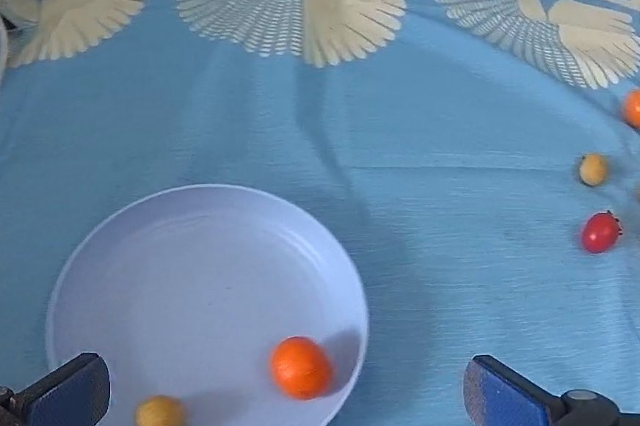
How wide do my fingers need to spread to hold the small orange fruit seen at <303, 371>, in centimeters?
about 3.7 centimeters

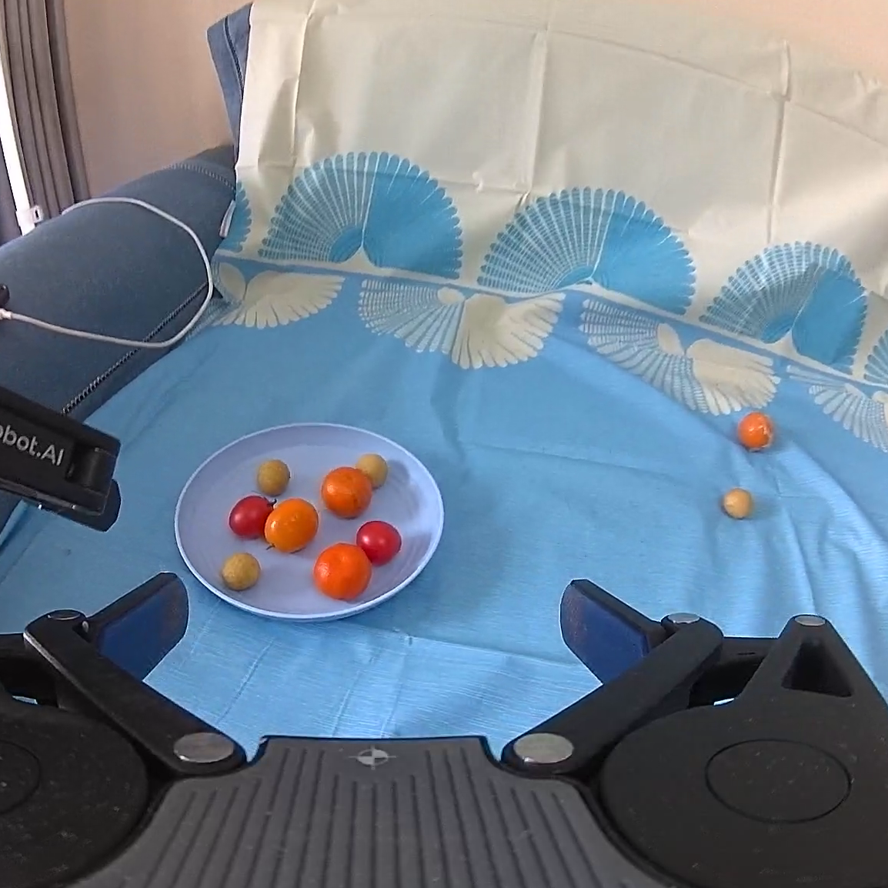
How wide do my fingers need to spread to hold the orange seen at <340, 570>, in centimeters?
about 3.7 centimeters

